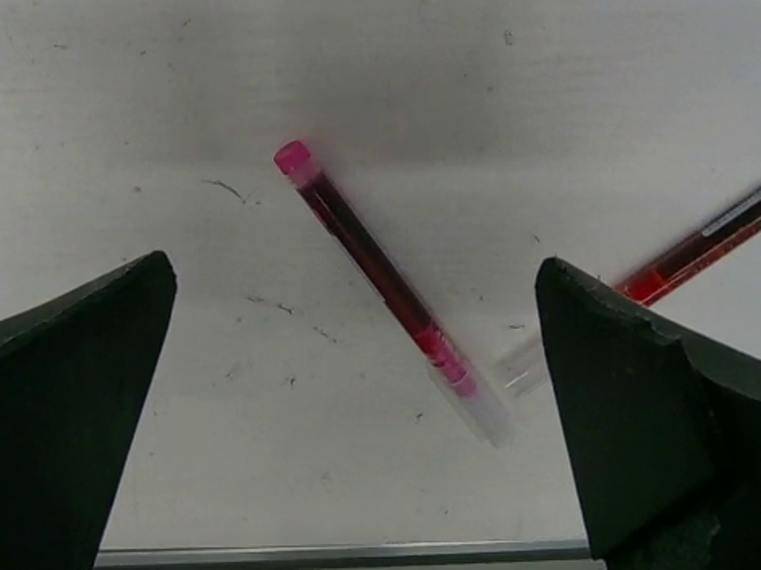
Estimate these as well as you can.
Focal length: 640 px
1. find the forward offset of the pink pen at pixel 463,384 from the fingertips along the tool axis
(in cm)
1.4 cm
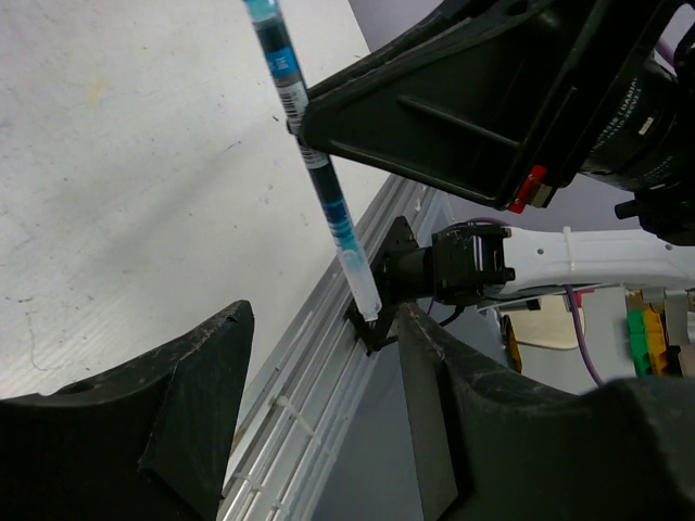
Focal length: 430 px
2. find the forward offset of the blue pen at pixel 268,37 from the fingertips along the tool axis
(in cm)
4.9 cm
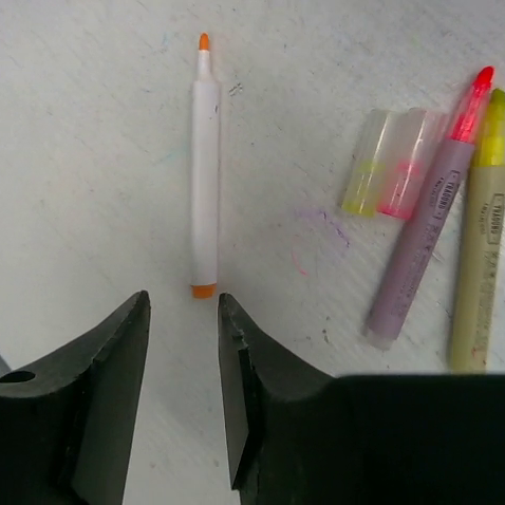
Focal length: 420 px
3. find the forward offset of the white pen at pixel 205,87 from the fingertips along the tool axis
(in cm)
8.5 cm
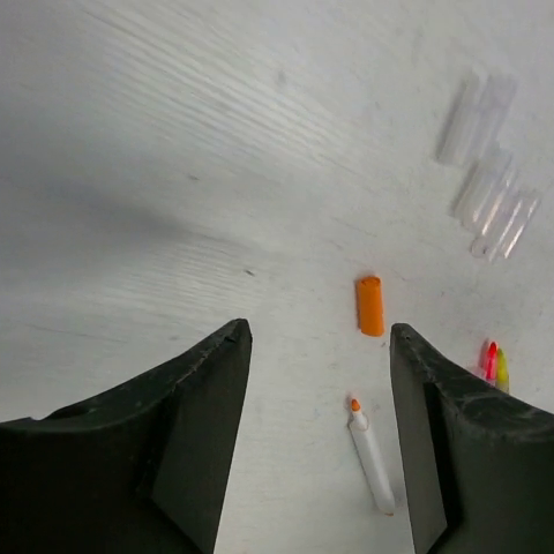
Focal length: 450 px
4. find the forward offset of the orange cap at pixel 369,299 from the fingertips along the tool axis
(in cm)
5.8 cm
